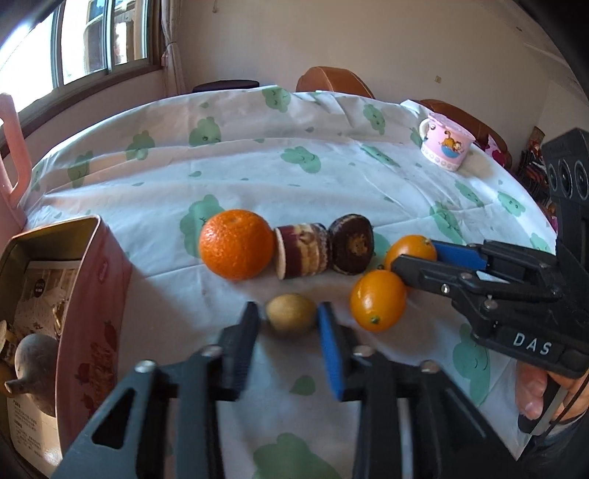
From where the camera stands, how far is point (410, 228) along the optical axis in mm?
191

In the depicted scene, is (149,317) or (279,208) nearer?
(149,317)

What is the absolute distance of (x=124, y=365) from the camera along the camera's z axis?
0.307ft

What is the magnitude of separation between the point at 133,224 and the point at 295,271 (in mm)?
148

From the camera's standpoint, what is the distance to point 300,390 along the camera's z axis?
10.1 centimetres

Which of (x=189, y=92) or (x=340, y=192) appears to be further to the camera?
(x=189, y=92)

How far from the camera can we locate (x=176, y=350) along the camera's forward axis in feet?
0.35

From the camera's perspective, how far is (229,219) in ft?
0.42

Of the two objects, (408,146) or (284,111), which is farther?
(408,146)

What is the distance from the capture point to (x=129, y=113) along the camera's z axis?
0.719ft

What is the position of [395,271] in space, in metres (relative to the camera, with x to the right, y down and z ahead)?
(0.065, 0.011, 0.125)

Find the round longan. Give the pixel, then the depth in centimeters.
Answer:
(291,315), 10.7 centimeters

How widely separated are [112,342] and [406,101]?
0.67 m

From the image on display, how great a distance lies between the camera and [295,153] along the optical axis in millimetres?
259

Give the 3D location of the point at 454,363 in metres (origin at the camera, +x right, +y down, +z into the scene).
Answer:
(0.115, 0.077, 0.110)

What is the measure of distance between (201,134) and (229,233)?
216mm

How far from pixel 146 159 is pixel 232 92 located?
0.538ft

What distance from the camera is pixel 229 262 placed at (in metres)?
0.12
